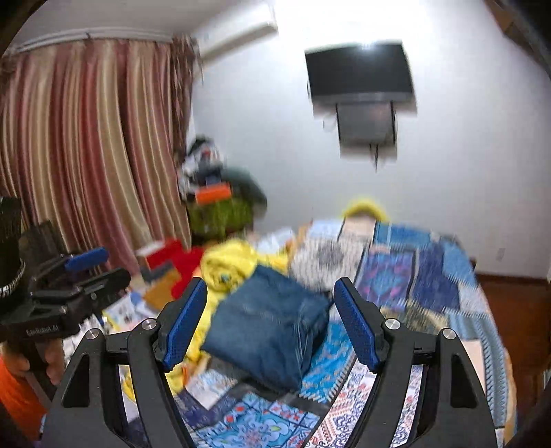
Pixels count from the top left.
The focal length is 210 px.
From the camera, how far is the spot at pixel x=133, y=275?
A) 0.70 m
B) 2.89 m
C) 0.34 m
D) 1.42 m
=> D)
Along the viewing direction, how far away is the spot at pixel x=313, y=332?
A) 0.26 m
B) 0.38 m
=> B)
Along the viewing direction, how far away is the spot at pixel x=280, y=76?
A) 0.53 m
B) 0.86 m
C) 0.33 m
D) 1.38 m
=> D)
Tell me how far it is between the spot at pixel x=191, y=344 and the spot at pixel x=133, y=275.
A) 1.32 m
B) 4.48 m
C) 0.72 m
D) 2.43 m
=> A)
